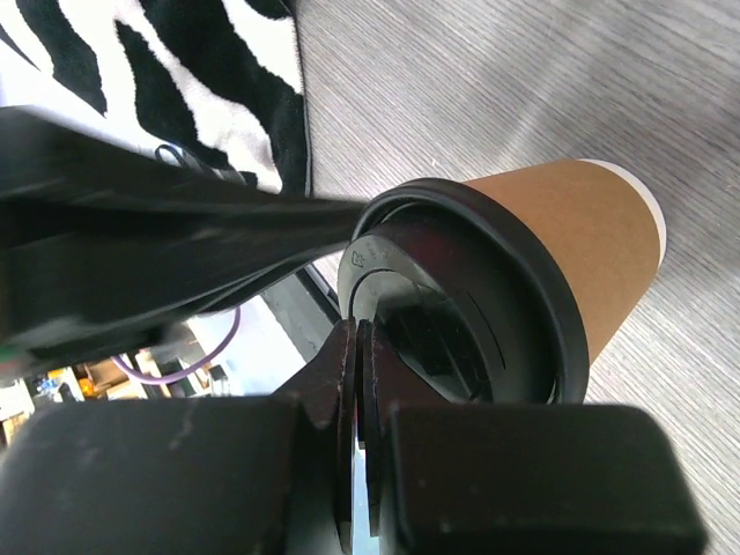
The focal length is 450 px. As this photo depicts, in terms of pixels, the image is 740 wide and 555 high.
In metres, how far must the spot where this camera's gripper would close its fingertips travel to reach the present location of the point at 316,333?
0.313

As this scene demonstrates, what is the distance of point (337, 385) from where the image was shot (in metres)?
0.089

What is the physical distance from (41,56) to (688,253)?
41.1cm

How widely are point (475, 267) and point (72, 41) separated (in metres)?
0.313

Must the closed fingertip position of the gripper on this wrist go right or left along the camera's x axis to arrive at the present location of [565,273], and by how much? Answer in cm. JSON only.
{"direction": "right", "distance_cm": 5.1}

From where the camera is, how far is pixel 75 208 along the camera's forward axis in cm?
11.6

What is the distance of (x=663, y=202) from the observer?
16.2 centimetres

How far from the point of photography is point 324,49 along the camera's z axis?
10.93 inches

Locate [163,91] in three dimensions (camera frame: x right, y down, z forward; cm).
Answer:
(-13.5, -12.0, 29.2)

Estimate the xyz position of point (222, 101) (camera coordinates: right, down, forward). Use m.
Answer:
(-0.103, -0.121, 0.310)

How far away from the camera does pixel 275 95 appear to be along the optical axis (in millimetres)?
314

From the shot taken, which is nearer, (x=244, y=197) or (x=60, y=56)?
(x=244, y=197)

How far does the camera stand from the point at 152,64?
0.915 ft

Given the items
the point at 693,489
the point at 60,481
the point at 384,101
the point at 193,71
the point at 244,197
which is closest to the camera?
the point at 60,481

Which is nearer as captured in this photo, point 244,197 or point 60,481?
point 60,481

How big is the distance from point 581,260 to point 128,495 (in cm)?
11.3

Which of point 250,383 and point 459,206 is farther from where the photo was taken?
point 250,383

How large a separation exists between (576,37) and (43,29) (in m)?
0.318

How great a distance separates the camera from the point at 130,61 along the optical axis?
27.8 centimetres

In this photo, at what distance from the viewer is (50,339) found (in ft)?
0.350

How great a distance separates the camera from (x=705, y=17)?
134 mm

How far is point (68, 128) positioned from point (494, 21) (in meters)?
0.161

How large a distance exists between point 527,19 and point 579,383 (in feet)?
0.463

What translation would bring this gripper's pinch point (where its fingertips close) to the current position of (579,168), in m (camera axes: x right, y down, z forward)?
(0.075, -0.056, 0.008)

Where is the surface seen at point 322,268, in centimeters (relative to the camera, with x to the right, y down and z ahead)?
(-4.3, -0.7, 39.6)

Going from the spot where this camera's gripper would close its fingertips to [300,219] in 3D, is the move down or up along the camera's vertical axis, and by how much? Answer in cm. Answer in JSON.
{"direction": "up", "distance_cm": 3.9}

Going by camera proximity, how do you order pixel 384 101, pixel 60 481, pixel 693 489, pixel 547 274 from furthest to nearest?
1. pixel 384 101
2. pixel 693 489
3. pixel 547 274
4. pixel 60 481
